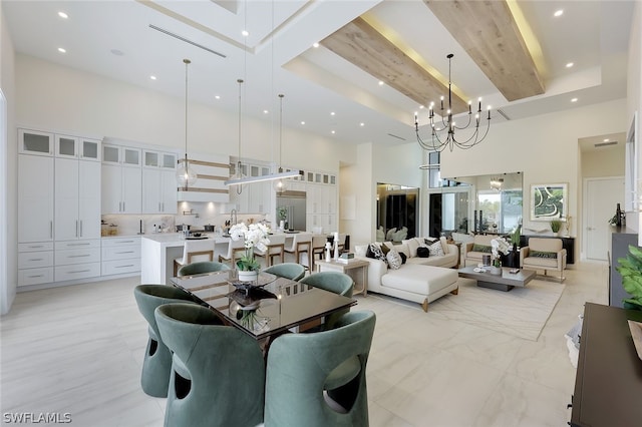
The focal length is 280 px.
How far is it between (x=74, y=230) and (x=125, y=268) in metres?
1.14

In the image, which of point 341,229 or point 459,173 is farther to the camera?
point 341,229

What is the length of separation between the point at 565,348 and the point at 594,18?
182 inches

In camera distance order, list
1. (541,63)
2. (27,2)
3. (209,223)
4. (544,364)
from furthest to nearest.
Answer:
(209,223)
(541,63)
(27,2)
(544,364)

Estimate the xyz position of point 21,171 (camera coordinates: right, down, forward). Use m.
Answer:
(-5.00, -0.69, 4.71)

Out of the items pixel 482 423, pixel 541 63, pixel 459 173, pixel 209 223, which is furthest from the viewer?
pixel 459 173

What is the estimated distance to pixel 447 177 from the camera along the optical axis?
30.6 feet

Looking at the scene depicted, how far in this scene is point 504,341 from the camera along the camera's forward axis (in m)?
3.16

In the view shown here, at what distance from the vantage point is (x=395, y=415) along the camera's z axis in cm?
202

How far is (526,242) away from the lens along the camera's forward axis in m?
7.59

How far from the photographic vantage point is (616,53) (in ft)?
14.8

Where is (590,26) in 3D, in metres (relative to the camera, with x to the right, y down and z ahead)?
(4.10, -2.85, 4.29)

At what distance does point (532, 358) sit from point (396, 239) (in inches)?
317

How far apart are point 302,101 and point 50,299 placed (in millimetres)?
5853

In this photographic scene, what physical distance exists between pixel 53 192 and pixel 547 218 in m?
10.9

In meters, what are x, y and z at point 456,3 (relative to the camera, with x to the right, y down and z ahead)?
(1.73, -2.68, 3.59)

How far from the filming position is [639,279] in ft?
4.39

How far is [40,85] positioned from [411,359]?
719 centimetres

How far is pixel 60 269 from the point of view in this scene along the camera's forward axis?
5.09m

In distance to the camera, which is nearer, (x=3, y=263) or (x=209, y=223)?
(x=3, y=263)

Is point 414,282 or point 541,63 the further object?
point 541,63

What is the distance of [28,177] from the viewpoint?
4.77m

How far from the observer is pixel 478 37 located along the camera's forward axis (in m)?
4.30
